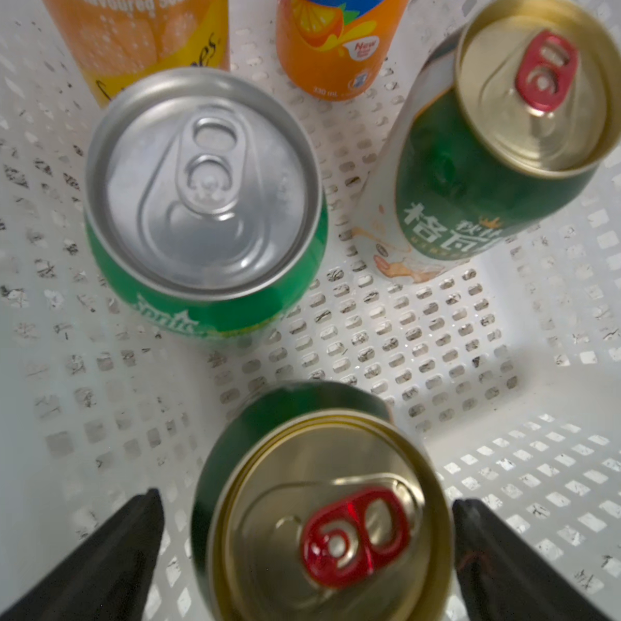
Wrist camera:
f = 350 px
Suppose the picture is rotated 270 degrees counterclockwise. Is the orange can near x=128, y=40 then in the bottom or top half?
top

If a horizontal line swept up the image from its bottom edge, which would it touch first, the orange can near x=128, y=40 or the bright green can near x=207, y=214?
the bright green can

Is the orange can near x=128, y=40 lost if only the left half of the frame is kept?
no

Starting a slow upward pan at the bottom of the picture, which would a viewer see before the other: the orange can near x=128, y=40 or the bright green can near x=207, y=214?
the bright green can

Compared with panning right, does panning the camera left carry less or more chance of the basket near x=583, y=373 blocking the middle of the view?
less

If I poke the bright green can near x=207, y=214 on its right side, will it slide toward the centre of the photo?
no

